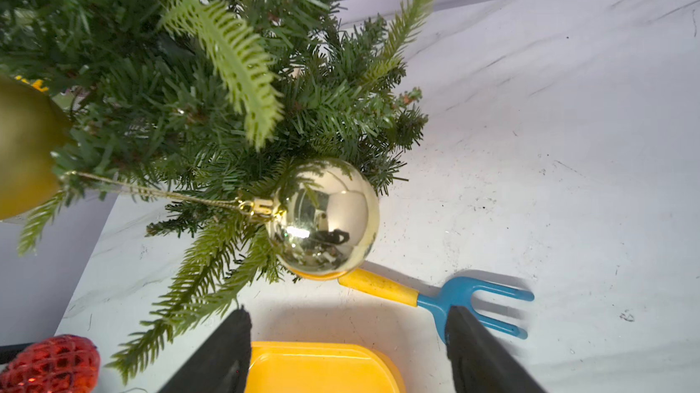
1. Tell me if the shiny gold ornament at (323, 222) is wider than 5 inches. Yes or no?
No.
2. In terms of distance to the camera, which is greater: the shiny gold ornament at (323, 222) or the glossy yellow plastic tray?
The glossy yellow plastic tray.
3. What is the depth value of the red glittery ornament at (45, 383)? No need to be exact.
About 8 inches.
